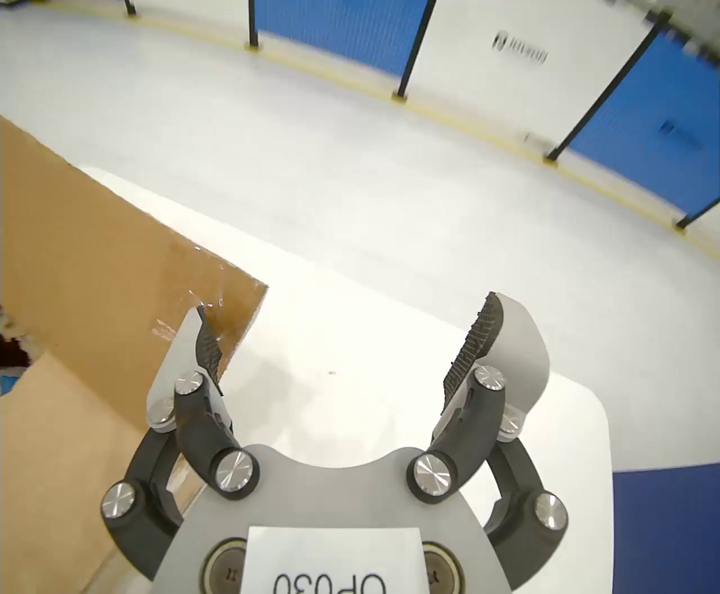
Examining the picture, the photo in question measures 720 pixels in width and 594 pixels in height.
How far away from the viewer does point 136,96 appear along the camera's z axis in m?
1.662

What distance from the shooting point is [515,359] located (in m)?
0.074

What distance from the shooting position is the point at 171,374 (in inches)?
3.67

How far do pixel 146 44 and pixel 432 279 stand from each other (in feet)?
9.568

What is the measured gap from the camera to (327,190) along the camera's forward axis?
1.484m

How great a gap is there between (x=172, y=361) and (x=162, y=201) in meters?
0.444

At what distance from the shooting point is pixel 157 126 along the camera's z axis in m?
1.543

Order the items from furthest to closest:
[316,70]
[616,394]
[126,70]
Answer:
[316,70] → [126,70] → [616,394]

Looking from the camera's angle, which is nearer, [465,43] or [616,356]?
[616,356]

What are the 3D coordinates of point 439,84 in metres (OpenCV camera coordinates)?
(0.794, -1.704, 2.083)

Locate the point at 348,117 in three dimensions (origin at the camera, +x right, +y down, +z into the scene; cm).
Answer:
(5.0, -129.1, 192.9)

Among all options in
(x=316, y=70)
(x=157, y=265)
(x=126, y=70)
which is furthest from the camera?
(x=316, y=70)

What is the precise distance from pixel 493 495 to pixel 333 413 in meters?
0.219

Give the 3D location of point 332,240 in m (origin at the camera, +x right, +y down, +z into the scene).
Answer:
(-0.049, -0.258, 1.312)

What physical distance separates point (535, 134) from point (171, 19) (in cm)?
340.3

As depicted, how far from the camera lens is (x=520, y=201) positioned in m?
1.763

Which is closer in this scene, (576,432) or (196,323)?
(196,323)

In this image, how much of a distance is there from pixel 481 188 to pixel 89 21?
12.011 ft

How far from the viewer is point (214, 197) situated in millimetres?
1334

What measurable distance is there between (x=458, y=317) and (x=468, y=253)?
0.419 m

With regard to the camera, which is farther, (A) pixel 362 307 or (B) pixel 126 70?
(B) pixel 126 70

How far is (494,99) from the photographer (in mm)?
2017

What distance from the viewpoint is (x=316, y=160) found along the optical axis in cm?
160.4
